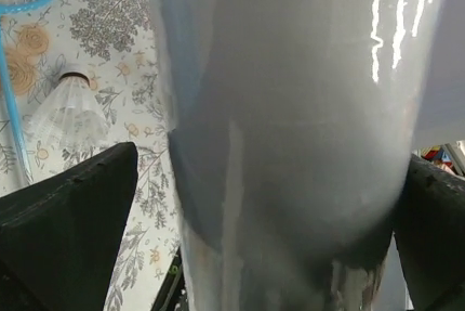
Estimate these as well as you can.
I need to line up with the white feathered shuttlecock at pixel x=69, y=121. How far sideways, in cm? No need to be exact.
18 left
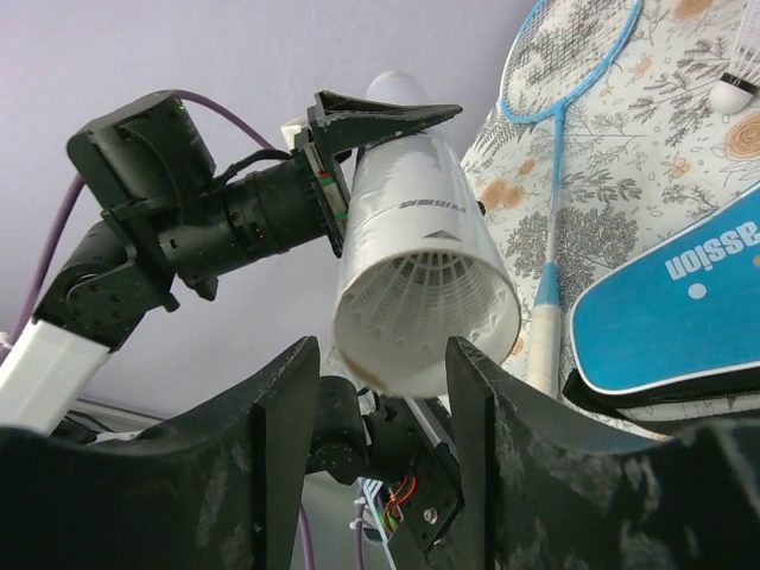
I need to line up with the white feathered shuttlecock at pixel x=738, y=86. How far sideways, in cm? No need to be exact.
26 right
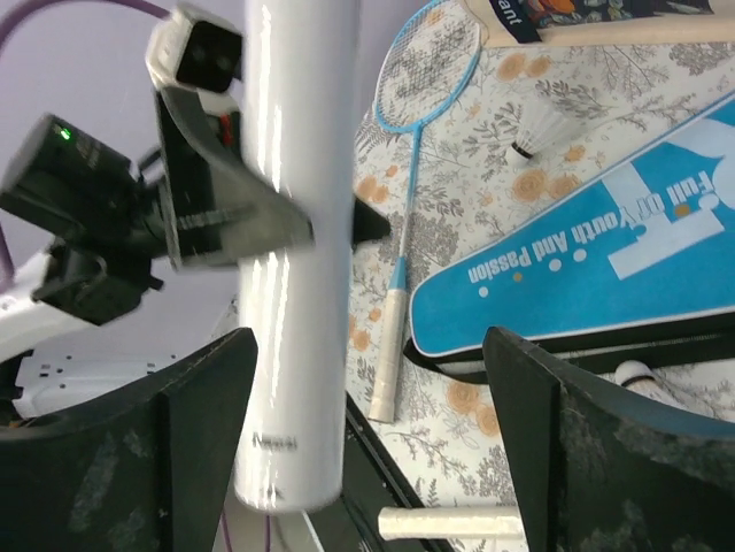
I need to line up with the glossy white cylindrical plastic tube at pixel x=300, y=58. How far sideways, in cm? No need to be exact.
3 left
